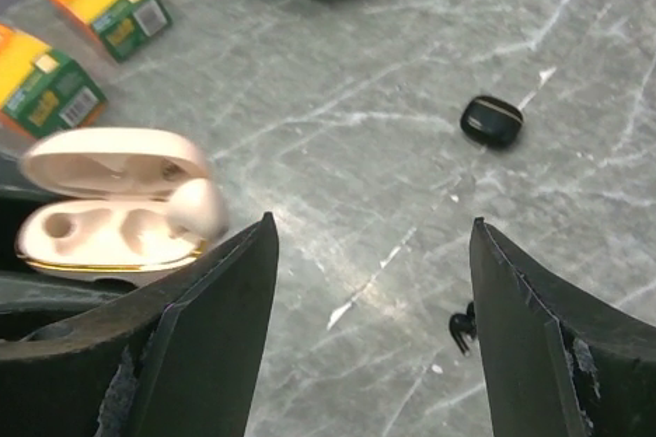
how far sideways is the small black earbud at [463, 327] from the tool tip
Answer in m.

Maybe 0.061 meters to the right.

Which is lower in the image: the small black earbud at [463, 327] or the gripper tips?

In the image, the small black earbud at [463, 327] appears lower than the gripper tips.

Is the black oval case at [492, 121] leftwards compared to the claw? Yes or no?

No.

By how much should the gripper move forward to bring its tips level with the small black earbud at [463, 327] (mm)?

About 97 millimeters along the axis.

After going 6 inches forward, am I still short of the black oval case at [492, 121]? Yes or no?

Yes.

